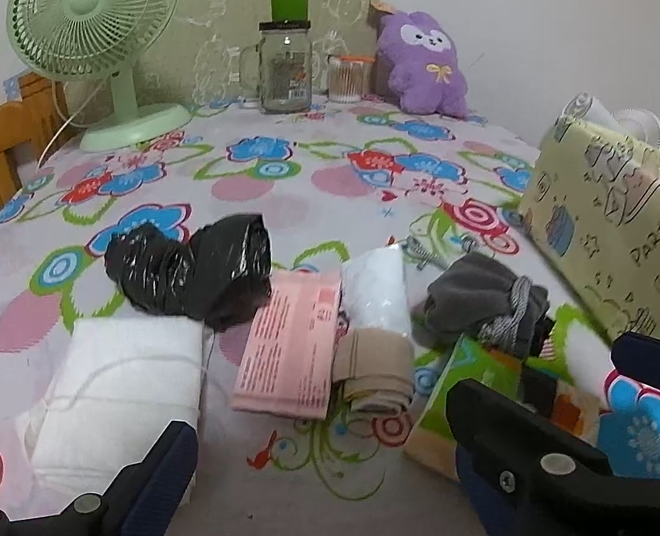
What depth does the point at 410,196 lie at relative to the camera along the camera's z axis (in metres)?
0.31

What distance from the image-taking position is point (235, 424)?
0.468 feet

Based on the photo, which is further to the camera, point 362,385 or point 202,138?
point 202,138

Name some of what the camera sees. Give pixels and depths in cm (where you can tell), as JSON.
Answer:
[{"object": "white folded towel", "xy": [123, 387], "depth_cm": 12.5}, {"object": "white packet", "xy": [377, 288], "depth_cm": 18.8}, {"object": "glass jar", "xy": [287, 68]}, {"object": "pink packet", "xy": [290, 350], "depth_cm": 16.3}, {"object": "small cotton-swab jar", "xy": [346, 77], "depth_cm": 56.4}, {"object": "purple plush", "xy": [423, 65], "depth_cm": 52.9}]

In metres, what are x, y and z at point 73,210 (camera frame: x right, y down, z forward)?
(-0.237, -0.062, 0.296)

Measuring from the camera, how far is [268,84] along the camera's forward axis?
489 mm

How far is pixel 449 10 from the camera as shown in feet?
1.93

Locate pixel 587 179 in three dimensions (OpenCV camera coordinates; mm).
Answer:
(158, -61, 193)

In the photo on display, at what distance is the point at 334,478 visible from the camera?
0.13 meters

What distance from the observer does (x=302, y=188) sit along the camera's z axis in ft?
1.03

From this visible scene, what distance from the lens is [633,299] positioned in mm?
163

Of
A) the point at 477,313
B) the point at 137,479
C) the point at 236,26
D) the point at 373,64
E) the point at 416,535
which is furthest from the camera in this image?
the point at 373,64

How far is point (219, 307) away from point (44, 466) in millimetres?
103

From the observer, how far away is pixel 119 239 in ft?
0.65

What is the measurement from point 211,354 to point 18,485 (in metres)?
0.12

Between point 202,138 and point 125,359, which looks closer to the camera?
point 125,359

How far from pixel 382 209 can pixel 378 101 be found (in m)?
0.40

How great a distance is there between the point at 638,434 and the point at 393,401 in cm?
13.6
